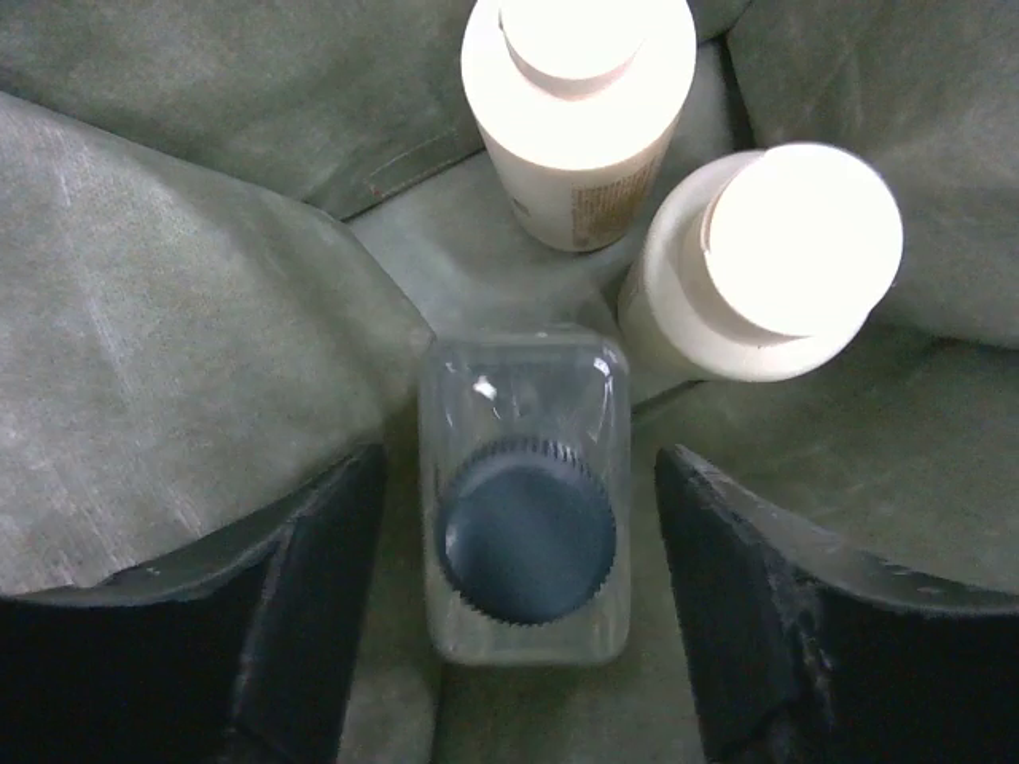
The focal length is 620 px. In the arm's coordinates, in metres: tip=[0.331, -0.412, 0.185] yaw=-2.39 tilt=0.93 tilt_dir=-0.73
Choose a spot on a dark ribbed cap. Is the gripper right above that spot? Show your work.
Dark ribbed cap: pixel (523, 534)
Where the gripper would land: (521, 462)
Error right in the image ~ 0.005 m
Error up in the image ~ -0.010 m
Image right, in the arm's axes = (cos(yaw), sin(yaw)) = (cos(-2.39), sin(-2.39)) = (-0.731, -0.683)
Image up, in the arm's axes = (-sin(yaw), cos(yaw)) = (0.683, -0.731)
Move = error right * image right + error up * image up = 0.005 * (-0.731, -0.683) + (-0.010) * (0.683, -0.731) = (-0.010, 0.004) m
Goal = tip + move = (0.331, -0.412) + (-0.010, 0.004) = (0.321, -0.408) m
Distance to move = sqrt((-0.010)**2 + 0.004**2) = 0.011 m
Lined up (within 0.02 m)? 0.011 < 0.02, so yes
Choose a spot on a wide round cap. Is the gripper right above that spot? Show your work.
Wide round cap: pixel (575, 32)
Where the gripper would land: (521, 462)
Error right in the image ~ 0.014 m
Error up in the image ~ 0.106 m
Image right, in the arm's axes = (cos(yaw), sin(yaw)) = (cos(-2.39), sin(-2.39)) = (-0.731, -0.683)
Image up, in the arm's axes = (-sin(yaw), cos(yaw)) = (0.683, -0.731)
Move = error right * image right + error up * image up = 0.014 * (-0.731, -0.683) + 0.106 * (0.683, -0.731) = (0.062, -0.087) m
Goal = tip + move = (0.331, -0.412) + (0.062, -0.087) = (0.393, -0.499) m
Distance to move = sqrt(0.062**2 + (-0.087)**2) = 0.107 m
Lined up (within 0.02 m)? 0.107 >= 0.02, so no
